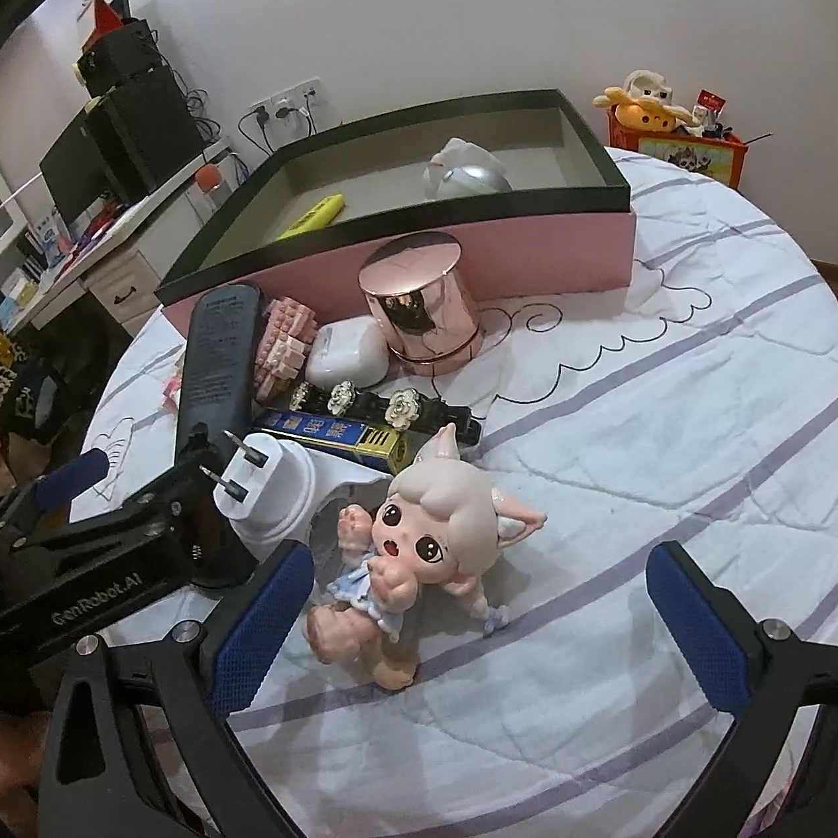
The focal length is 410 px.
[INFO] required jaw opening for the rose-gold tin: 4.0 cm
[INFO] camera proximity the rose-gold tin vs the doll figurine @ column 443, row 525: the doll figurine
